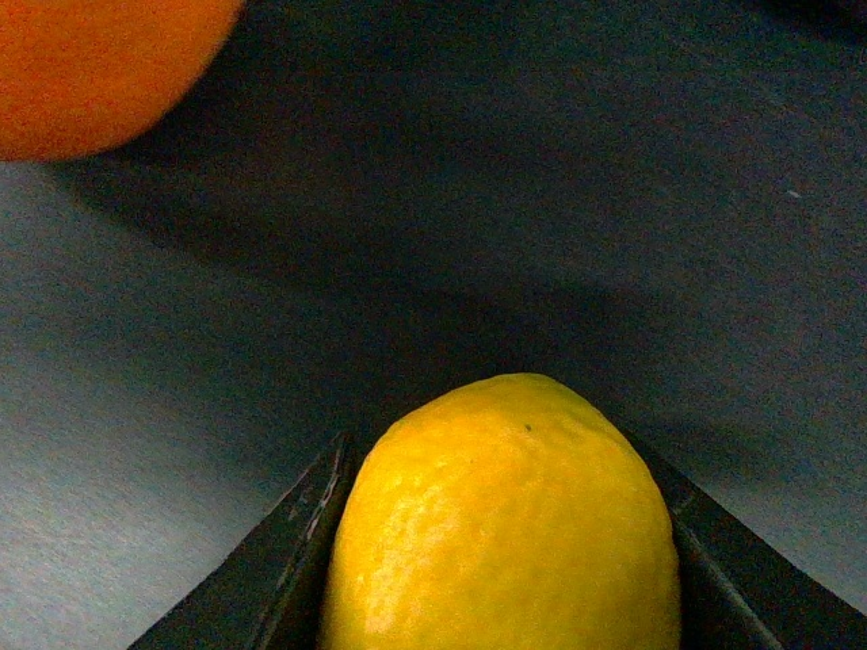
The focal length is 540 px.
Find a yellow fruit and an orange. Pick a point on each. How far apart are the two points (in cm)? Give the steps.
Yellow fruit: pixel (507, 524), depth: about 6.6 cm
Orange: pixel (95, 71), depth: about 8.1 cm
Offset in the image plane: about 8.7 cm
Depth offset = 8.1 - 6.6 = 1.5 cm
Total distance = sqrt(offset in the image plane^2 + depth offset^2) = sqrt(8.7^2 + 1.5^2) = 8.8 cm
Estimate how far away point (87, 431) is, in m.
0.113
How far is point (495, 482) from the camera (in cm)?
6.8
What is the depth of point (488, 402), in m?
0.079
